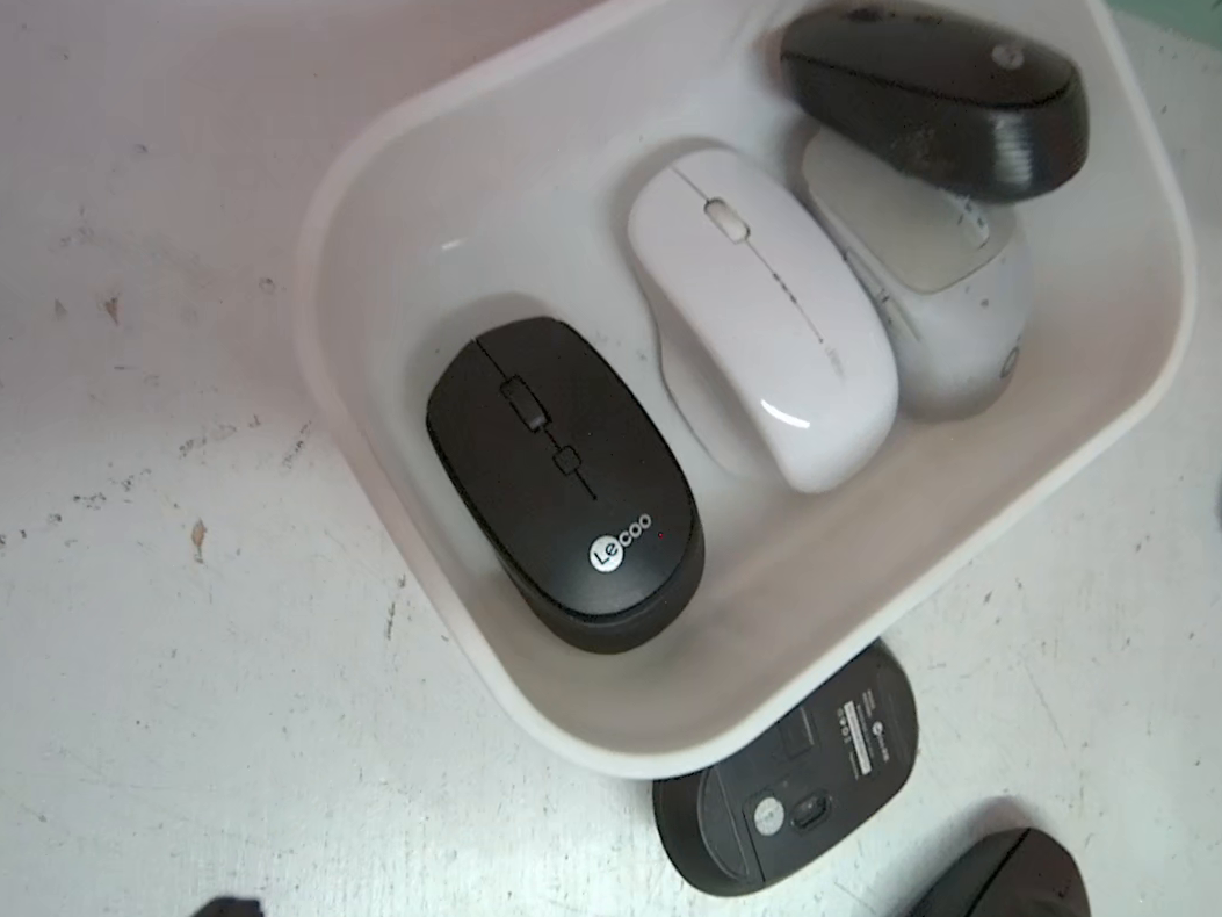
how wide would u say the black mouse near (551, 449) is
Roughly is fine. 6 cm
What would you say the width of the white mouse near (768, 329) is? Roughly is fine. 6 cm
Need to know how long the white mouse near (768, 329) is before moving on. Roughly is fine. 11 cm
